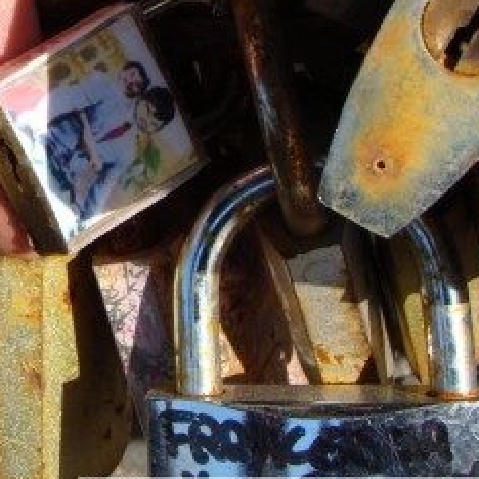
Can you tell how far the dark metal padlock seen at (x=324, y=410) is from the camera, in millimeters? 338 mm
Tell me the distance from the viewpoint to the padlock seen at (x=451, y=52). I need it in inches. 12.0 in
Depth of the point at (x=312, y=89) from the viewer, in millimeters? 366 mm
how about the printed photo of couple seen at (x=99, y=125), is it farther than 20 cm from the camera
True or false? True
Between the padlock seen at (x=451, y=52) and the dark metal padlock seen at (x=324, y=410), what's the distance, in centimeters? 6.4 cm
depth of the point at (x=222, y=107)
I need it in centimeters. 36.1 cm
